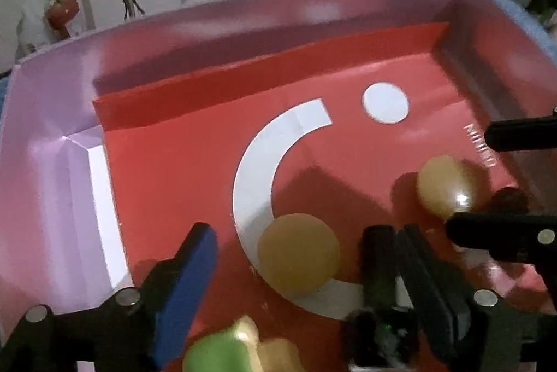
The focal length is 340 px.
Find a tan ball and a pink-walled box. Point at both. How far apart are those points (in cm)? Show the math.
Tan ball: pixel (300, 251), depth ≈ 14.8 cm
Pink-walled box: pixel (57, 244), depth ≈ 13.2 cm
Gap in the image plane ≈ 12.4 cm
Depth gap = 14.8 - 13.2 = 1.6 cm
Straight-line distance = sqrt(gap in the image plane^2 + depth gap^2) = sqrt(12.4^2 + 1.6^2) = 12.5 cm
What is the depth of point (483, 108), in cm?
23.4
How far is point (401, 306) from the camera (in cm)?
13.8
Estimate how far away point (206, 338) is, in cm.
11.6
